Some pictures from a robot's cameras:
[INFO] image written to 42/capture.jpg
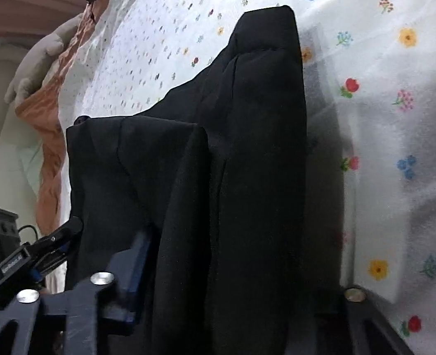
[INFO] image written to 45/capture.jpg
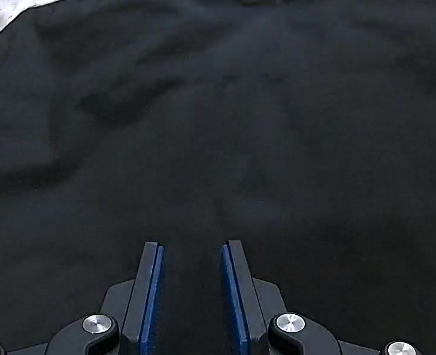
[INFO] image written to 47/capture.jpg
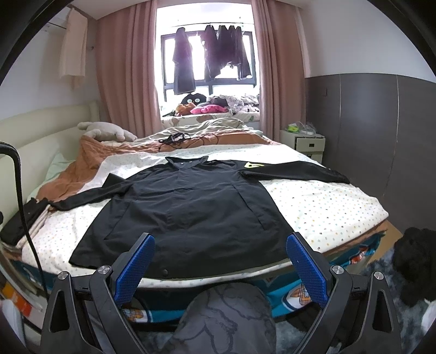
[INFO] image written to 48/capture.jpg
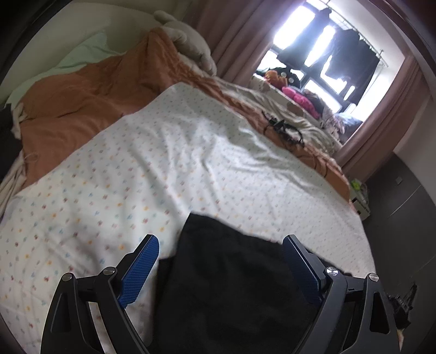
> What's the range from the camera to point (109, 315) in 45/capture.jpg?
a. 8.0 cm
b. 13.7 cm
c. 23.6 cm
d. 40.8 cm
a. 8.0 cm
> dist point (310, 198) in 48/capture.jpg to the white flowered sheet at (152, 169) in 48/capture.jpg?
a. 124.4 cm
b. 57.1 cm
b. 57.1 cm
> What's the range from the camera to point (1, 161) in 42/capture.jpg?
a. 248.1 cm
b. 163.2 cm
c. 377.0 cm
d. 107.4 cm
d. 107.4 cm
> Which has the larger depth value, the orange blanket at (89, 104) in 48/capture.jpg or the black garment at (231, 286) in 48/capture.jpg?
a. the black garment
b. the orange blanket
b. the orange blanket
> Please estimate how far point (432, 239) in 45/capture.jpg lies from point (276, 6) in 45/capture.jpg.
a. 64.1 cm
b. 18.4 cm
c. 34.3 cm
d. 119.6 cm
b. 18.4 cm
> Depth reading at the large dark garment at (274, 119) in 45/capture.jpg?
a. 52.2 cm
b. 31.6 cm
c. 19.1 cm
c. 19.1 cm
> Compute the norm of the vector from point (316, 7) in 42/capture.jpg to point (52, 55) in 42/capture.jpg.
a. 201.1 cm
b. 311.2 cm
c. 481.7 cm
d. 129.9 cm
d. 129.9 cm
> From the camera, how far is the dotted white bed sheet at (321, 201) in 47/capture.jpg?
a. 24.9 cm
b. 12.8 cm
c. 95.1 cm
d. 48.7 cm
d. 48.7 cm
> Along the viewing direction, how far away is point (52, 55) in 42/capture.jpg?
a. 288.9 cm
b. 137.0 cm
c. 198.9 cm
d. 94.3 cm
d. 94.3 cm
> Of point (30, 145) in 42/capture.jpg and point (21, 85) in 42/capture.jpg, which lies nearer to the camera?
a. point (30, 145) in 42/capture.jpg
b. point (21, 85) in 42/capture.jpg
b. point (21, 85) in 42/capture.jpg
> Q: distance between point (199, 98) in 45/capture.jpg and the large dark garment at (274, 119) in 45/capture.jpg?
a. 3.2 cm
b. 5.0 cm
b. 5.0 cm
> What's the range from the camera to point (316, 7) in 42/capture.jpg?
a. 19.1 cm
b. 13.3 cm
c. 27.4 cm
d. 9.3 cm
d. 9.3 cm
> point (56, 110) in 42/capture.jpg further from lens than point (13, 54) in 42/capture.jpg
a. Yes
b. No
b. No
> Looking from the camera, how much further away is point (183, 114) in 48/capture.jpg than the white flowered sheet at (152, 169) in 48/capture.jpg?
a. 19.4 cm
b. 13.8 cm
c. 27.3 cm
a. 19.4 cm
